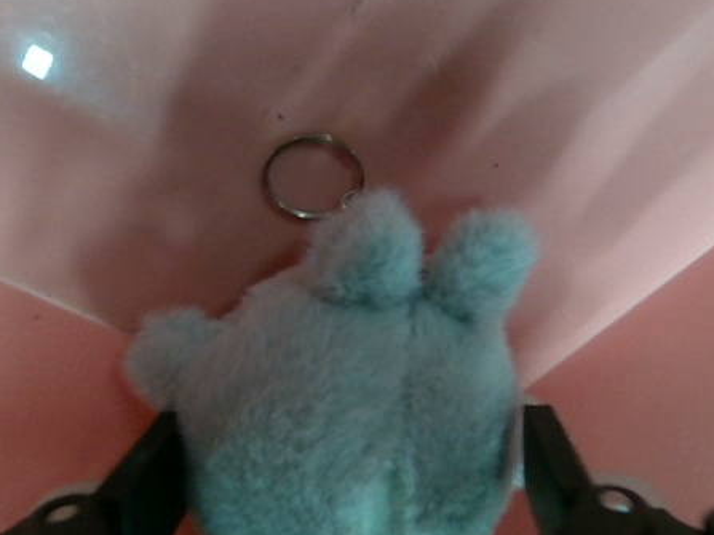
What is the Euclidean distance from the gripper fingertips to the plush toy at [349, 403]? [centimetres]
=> About 4.7 cm
